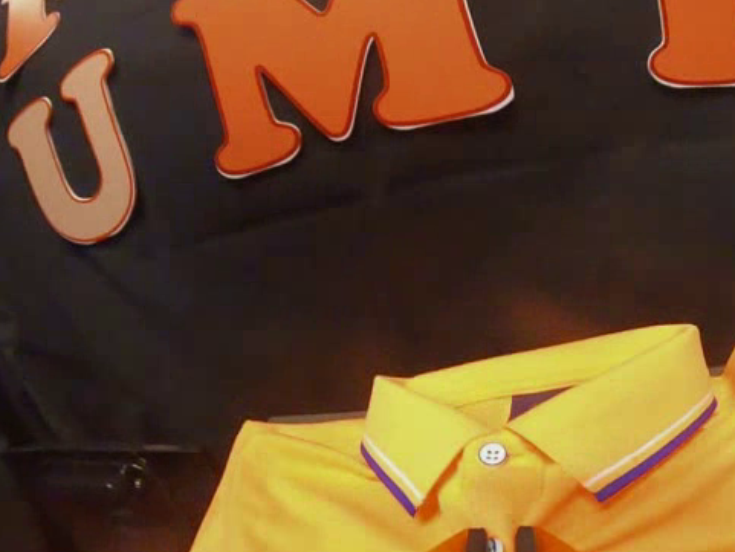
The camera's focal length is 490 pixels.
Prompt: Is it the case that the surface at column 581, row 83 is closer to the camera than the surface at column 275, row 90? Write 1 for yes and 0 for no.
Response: 1

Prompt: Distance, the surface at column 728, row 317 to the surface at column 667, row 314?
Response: 9.8 cm.

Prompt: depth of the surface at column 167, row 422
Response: 94.1 cm.

